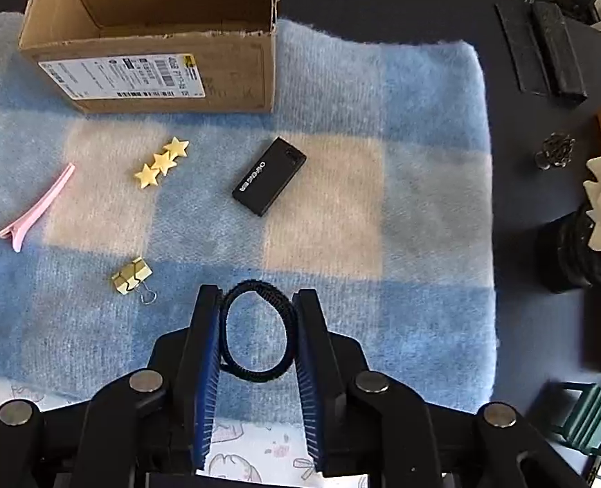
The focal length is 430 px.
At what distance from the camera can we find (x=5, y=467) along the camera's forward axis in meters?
0.048

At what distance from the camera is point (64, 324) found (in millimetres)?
322

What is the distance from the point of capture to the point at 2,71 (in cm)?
35.7

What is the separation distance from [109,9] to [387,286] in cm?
37.2

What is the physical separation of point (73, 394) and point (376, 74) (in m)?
0.408

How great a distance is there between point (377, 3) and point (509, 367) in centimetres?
43.7

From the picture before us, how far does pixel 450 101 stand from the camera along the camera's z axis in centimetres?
39.0

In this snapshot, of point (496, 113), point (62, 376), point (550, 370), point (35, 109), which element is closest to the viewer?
point (62, 376)

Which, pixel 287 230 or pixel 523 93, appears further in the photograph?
pixel 523 93

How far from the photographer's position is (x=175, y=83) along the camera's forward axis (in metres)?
0.315

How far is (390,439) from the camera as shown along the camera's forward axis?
6.7 centimetres

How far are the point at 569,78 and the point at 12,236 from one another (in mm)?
658

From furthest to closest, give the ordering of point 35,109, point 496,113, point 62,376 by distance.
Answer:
point 496,113
point 35,109
point 62,376

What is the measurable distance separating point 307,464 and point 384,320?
148mm

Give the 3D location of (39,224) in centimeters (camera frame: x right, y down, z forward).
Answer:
(-24.0, -1.2, 34.1)

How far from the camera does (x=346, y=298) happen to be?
355mm

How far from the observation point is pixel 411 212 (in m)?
0.375

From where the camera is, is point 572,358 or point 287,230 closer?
point 287,230

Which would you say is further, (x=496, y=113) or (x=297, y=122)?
(x=496, y=113)

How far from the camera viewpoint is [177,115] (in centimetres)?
37.4

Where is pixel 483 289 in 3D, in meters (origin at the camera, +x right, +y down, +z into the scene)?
(0.168, 0.045, 0.365)

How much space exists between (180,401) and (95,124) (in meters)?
0.363

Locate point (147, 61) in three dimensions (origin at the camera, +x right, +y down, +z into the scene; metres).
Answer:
(-0.110, -0.132, 0.277)
